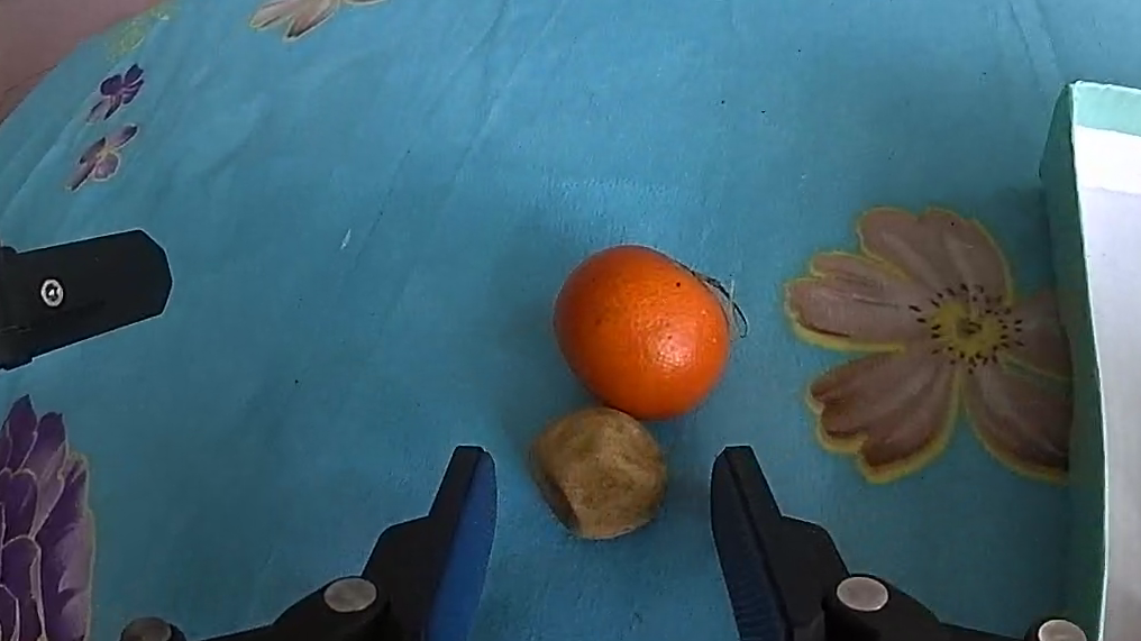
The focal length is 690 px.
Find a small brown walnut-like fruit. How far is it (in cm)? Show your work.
Pixel: (601, 473)
Opposite edges: (572, 412), (632, 532)
Apparent size = √((632 - 572)² + (532 - 412)²) = 134 px
Actual size ≈ 2.4 cm
Distance = focal length · actual size / apparent size = 690 · 2.4 / 134 = 12.4 cm
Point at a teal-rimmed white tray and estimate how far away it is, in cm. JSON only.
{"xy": [1075, 327], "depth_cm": 10.8}
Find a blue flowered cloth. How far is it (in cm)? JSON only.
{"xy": [399, 147], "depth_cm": 21.2}
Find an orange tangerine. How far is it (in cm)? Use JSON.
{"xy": [640, 332], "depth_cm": 12.4}
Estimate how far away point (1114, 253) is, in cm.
13.2
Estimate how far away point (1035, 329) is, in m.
0.13
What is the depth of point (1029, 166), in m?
0.16
